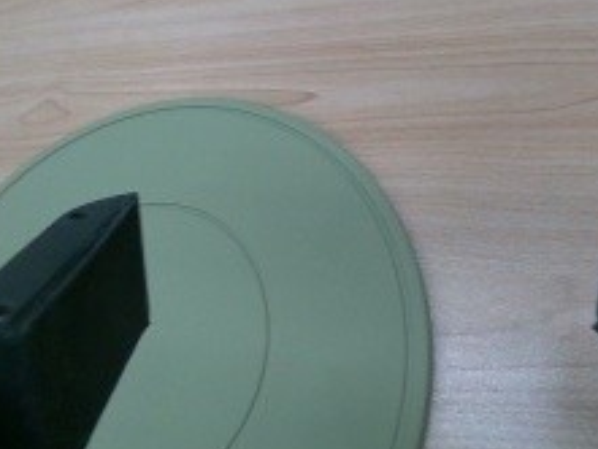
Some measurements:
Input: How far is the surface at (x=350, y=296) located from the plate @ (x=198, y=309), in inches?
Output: 1.6 in
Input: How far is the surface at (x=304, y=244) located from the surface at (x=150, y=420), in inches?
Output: 2.3 in
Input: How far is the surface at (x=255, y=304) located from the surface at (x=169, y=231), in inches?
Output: 1.4 in
